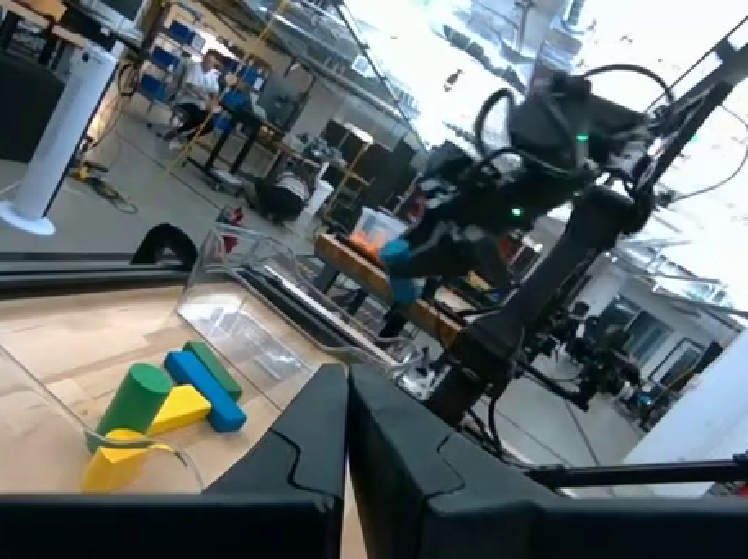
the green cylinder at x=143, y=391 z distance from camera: 32.2 centimetres
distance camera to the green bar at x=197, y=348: 50.7 centimetres
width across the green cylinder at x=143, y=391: 2.8 centimetres
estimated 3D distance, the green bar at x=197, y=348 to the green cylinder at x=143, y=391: 18.6 centimetres
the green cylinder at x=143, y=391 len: 4.4 centimetres
